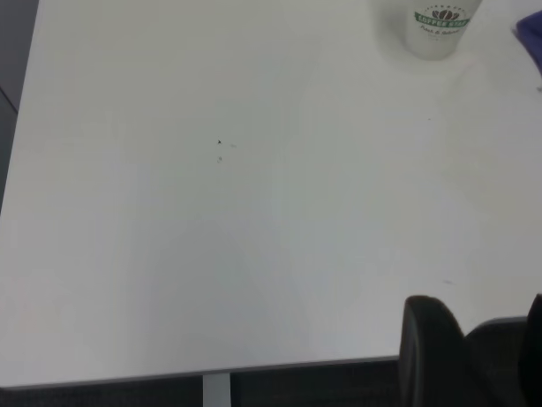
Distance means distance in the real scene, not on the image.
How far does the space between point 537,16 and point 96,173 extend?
527 mm

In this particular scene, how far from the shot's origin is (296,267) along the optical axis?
0.498m

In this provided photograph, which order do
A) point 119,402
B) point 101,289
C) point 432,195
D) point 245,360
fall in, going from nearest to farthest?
point 245,360 → point 101,289 → point 432,195 → point 119,402

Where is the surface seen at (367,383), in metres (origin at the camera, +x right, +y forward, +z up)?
(0.217, 1.213, -0.406)

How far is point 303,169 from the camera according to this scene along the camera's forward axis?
1.801 ft

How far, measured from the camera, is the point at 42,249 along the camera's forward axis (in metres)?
0.514

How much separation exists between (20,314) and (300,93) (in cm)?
35.4

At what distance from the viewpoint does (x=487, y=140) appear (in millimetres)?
559

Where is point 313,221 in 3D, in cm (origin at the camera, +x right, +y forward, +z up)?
(4.1, 52.1, -1.7)

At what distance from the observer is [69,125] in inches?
22.92

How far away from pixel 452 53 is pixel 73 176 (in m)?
0.432

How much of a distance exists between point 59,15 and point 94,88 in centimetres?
12.7

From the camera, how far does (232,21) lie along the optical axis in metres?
0.649

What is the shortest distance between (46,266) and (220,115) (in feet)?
0.755

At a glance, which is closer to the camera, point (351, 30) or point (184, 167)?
point (184, 167)

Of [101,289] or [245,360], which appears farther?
[101,289]

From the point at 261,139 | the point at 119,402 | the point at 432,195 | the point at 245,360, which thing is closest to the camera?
the point at 245,360

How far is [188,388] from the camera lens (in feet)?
4.049

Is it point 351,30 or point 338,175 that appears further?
point 351,30

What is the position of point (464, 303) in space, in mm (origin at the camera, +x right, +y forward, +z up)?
(171, 477, -88)

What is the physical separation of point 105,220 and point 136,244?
0.139ft

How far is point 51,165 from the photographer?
55.9 centimetres

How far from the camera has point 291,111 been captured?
0.583m
